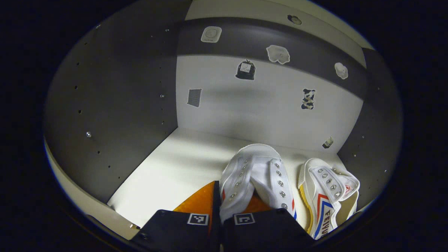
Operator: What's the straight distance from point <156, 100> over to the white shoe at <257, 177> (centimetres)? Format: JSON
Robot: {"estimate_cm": 21.0}
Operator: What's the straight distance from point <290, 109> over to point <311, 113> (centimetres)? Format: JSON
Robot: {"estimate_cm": 5.4}
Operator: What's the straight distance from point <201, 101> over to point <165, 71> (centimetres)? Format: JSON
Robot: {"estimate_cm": 10.8}
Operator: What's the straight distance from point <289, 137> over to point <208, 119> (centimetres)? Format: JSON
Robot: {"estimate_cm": 20.2}
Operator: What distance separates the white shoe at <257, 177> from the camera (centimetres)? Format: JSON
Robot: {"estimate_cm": 10.6}
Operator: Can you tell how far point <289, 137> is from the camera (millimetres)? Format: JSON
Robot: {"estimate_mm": 258}
